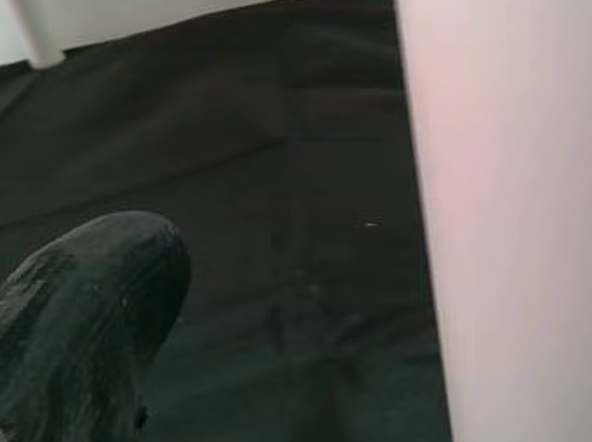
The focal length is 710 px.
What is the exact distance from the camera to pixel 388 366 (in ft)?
0.625

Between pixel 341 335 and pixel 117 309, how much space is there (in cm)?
13.3

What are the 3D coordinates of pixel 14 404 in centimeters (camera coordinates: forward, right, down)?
(6.2, -2.4, 1.6)

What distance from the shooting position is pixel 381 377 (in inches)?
7.38

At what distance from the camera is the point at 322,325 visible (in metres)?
0.210

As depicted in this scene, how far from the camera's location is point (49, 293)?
0.074 meters

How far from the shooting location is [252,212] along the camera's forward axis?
28.1cm

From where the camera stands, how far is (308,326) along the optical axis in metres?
0.210

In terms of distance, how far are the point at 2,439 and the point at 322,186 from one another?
0.240 meters

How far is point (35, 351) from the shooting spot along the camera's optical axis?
6.7 cm

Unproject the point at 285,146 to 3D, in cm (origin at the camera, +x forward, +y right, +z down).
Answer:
(34.0, -0.5, -3.7)

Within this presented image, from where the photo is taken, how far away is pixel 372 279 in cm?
22.8

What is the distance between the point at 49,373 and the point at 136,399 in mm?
18

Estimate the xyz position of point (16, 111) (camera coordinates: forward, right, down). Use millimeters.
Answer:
(449, -178, -70)

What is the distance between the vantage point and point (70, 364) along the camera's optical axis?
6.9 centimetres

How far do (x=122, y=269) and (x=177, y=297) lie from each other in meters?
0.016
